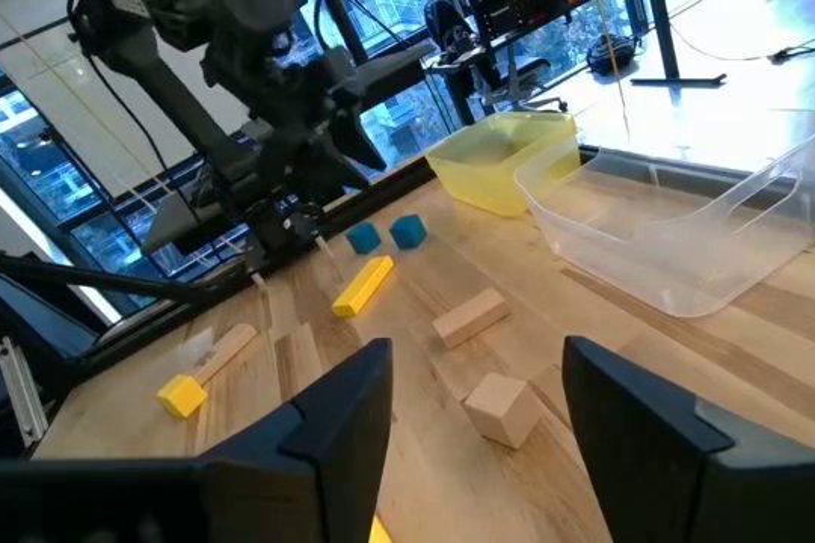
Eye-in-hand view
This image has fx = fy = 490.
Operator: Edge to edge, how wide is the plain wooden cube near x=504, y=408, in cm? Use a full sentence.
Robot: Measured across, the plain wooden cube near x=504, y=408 comes to 4.2 cm.
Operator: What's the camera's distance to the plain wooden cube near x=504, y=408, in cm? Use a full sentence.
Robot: Measured from the camera, the plain wooden cube near x=504, y=408 is 28.6 cm away.
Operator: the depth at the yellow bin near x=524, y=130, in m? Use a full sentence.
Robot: The yellow bin near x=524, y=130 has a depth from the camera of 0.688 m.
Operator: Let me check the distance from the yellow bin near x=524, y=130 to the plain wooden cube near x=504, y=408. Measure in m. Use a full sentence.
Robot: Measured in 3D, the distance from the yellow bin near x=524, y=130 to the plain wooden cube near x=504, y=408 is 0.497 m.
